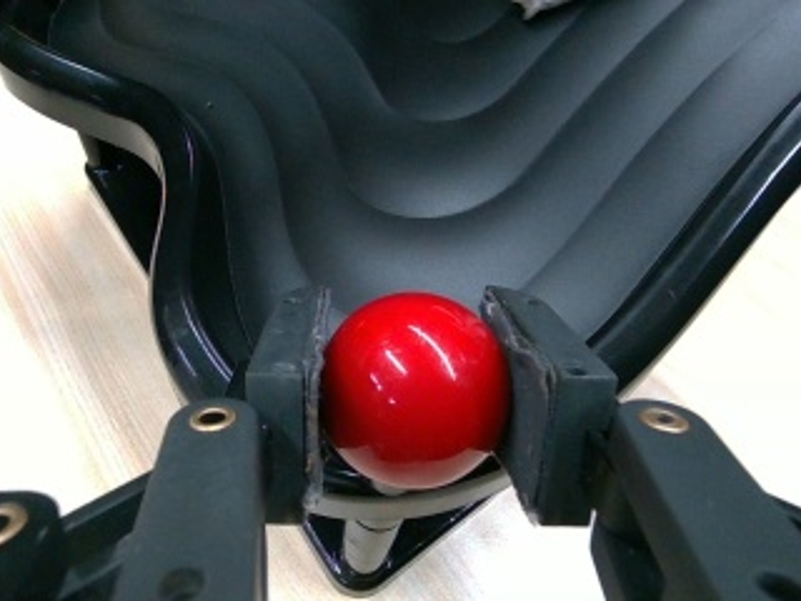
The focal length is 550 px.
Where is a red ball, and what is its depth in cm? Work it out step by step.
Pixel: (414, 376)
Edges: (409, 489), (422, 294)
Size in pixels = √((422 − 409)² + (489 − 294)²) = 195 px
Real size ≈ 3.2 cm
Depth = focal length × real size / size in pixels = 550 × 3.2 / 195 = 9.0 cm
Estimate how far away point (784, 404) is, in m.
0.25
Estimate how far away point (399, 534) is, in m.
0.20
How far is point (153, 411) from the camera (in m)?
0.23
